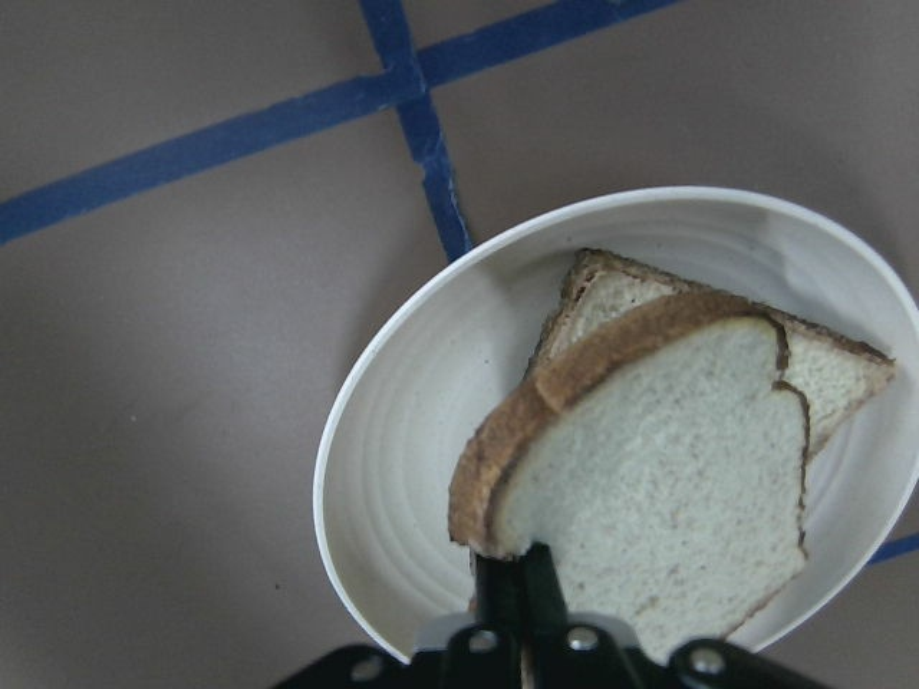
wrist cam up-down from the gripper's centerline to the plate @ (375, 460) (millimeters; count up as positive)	+15
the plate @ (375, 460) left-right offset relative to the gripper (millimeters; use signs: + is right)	-40
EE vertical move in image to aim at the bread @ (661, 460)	up
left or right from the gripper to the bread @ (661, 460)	right
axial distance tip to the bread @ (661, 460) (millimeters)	17
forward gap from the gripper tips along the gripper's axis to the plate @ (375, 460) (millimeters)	55
